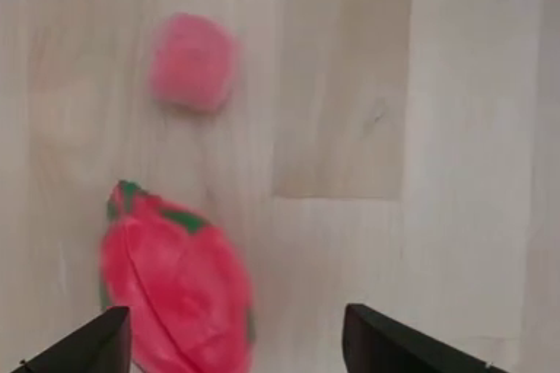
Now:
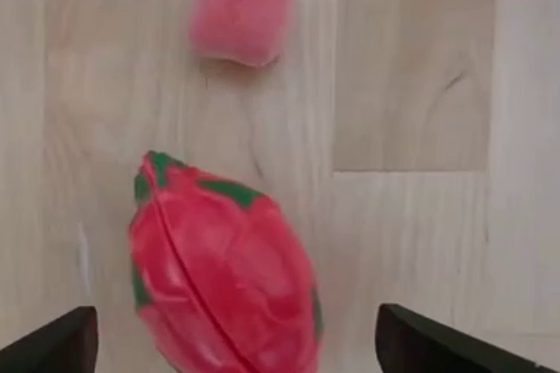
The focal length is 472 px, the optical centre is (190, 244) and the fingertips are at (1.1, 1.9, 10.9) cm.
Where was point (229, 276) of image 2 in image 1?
[177, 289]
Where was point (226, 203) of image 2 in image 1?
[178, 229]
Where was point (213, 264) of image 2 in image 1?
[165, 279]
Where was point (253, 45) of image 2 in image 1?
[203, 95]
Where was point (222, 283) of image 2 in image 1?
[171, 295]
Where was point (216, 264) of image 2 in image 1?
[167, 279]
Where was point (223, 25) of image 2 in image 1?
[179, 78]
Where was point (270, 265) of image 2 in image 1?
[211, 281]
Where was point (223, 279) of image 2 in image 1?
[172, 291]
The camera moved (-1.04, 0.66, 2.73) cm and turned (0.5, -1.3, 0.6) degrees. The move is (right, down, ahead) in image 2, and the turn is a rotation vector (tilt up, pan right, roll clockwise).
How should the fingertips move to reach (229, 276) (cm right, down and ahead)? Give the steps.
Same point in image 1: (177, 289)
Lens distortion: small
With the camera's turn undone = (177, 289) rotated by (-0.5, 1.3, -0.6) degrees = (188, 293)
Shift in x = 188 - 229 = -41 px
Pixels from centre = 188 - 190 = -2 px
Depth = (focal length × move right - pixels from centre × move ahead) / shift = (472 × (-1.04) - (-2) × 2.73) / (-41) = (-490.88 - (-5.46)) / (-41) = -485.42 / (-41) = 11.8 cm
Right of the camera = (x - centre x) × depth / focal length = (229 - 190) × 11.8 / 472 = 1.0 cm
Down from the camera = (y - centre y) × depth / focal length = (276 - 244) × 11.8 / 472 = 0.8 cm
From the fingertips = (right, down, depth) - fingertips = (1.0, 0.8, 11.8) - (1.1, 1.9, 10.9) = (-0.1, -1.1, 0.9) cm
Between the fingers? maybe
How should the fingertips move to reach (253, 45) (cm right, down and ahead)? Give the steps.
Same point in image 1: (203, 95)
Lens distortion: small
With the camera's turn undone = (203, 95) rotated by (-0.5, 1.3, -0.6) degrees = (212, 99)
Shift in y = 99 - 45 = 54 px
Pixels from centre = 99 - 244 = -145 px
Depth = (focal length × move down - pixels from centre × move ahead) / shift = (472 × 0.66 - (-145) × 2.73) / 54 = (311.52 - (-395.85)) / 54 = 707.37 / 54 = 13.1 cm
Right of the camera = (x - centre x) × depth / focal length = (253 - 190) × 13.1 / 472 = 1.7 cm
Down from the camera = (y - centre y) × depth / focal length = (45 - 244) × 13.1 / 472 = -5.5 cm
From the fingertips = (right, down, depth) - fingertips = (1.7, -5.5, 13.1) - (1.1, 1.9, 10.9) = (0.6, -7.4, 2.2) cm
Between the fingers? no
